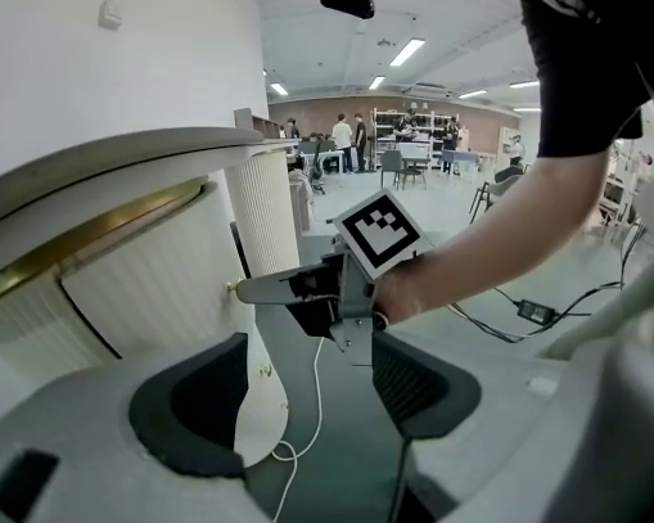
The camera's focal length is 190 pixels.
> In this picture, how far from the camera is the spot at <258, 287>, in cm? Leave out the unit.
18.8
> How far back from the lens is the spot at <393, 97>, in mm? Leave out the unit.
4535
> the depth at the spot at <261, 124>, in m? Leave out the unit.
1.404
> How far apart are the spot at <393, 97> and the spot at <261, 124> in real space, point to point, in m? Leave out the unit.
5.548
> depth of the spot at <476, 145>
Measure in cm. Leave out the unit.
478.9
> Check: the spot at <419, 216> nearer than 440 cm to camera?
Yes.
